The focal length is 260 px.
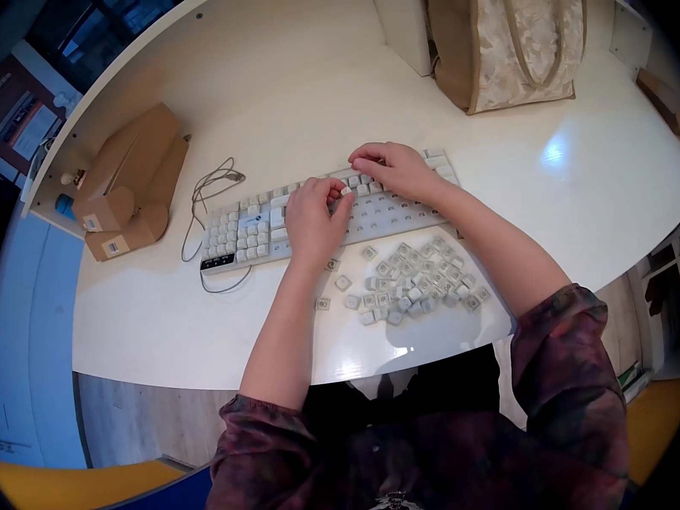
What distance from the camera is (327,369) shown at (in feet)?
1.02

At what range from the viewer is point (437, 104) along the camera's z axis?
1.339 ft

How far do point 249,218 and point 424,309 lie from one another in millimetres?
296

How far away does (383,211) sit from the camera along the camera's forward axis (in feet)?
1.15

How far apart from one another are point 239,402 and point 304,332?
122mm

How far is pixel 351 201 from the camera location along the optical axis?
1.162 ft

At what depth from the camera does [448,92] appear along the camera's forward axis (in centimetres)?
39.2

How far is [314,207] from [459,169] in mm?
274

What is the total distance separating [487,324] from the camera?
0.28m

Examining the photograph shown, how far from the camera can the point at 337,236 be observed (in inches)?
12.99

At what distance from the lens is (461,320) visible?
28.9 centimetres

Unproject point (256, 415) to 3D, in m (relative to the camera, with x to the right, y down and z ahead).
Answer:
(-0.087, 0.178, 0.237)

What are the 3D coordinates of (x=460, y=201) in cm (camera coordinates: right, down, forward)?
(13.8, -6.0, 27.0)

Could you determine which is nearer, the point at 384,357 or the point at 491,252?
the point at 491,252

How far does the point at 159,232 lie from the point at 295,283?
0.38m

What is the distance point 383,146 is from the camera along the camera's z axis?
0.32 m

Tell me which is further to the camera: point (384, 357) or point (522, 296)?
point (384, 357)

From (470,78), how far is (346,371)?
465 millimetres

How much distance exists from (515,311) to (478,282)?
2.57 inches

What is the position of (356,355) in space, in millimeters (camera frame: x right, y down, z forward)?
(22, 125, 310)
